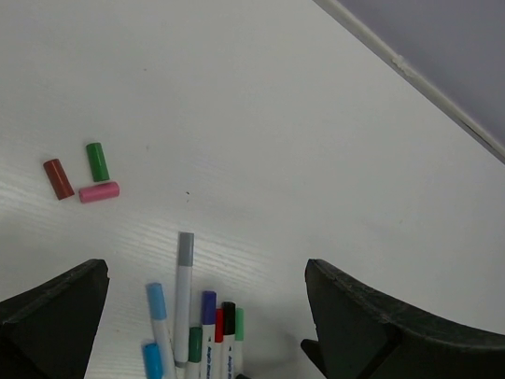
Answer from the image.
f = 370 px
(1) With respect to the gripper, is the pink cap seen at <104, 191> located on the left or on the right? Answer in JSON.
Solution: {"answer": "left"}
(2) In this wrist-cam shot, is the small green pen cap seen at <98, 164> on the left or the right side of the fingers? Answer in JSON.
Solution: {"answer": "left"}
(3) Could you estimate how far the pink cap seen at <104, 191> is from the camera, in cm? Answer in JSON.
Solution: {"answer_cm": 29.2}
(4) Distance from the jaw tips to the small green pen cap seen at <98, 164> along the approach axis, in cm? Answer in JSON.
Solution: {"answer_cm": 13.9}
